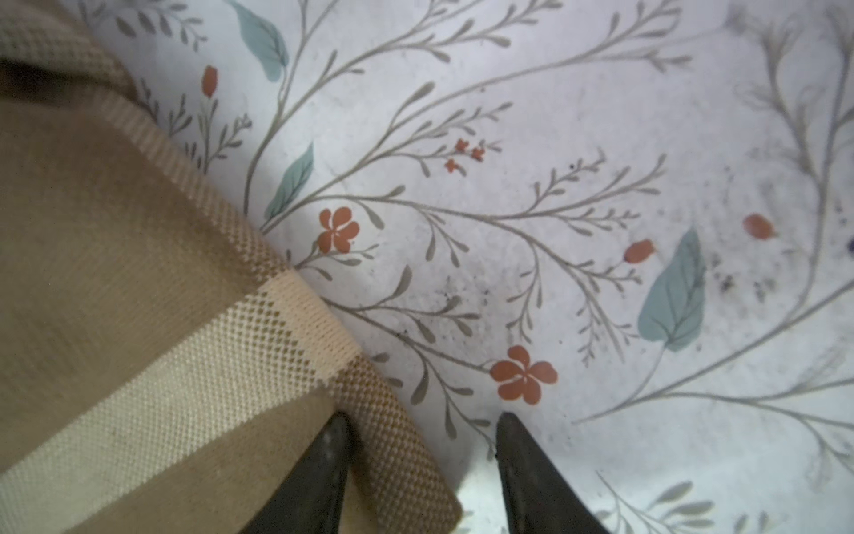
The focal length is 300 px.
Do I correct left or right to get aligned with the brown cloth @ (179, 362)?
Confirmed: left.
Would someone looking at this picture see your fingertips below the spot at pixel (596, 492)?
No.
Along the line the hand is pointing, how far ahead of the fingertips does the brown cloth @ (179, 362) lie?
0.3 in in the pointing direction.
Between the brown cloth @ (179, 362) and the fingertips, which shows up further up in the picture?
The brown cloth @ (179, 362) is further up in the picture.
